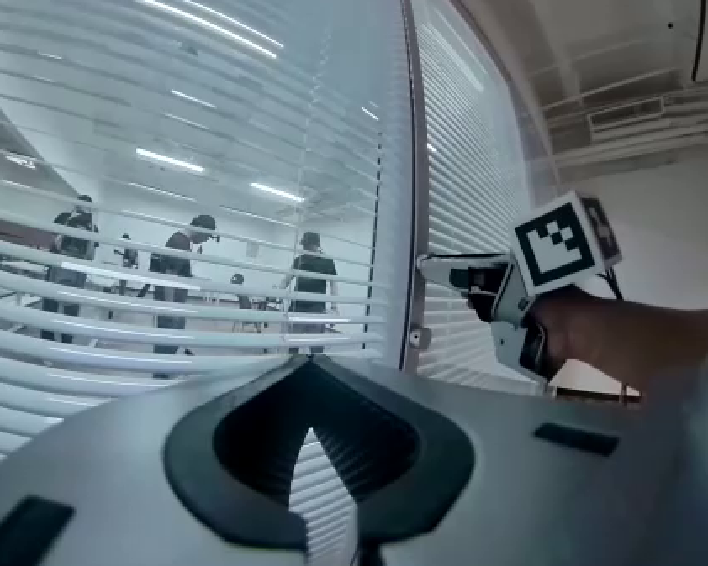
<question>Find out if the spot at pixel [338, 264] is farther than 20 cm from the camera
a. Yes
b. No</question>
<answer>a.</answer>
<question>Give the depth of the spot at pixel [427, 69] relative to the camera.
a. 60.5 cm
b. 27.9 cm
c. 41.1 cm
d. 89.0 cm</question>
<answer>c.</answer>
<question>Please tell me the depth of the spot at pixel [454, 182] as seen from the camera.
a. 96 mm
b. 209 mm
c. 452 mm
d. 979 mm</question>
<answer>c.</answer>
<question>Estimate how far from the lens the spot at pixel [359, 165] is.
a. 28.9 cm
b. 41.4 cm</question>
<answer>a.</answer>
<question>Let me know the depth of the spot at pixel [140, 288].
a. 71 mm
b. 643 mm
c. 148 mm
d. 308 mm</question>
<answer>c.</answer>
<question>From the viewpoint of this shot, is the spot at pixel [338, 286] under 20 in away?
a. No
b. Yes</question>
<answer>b.</answer>
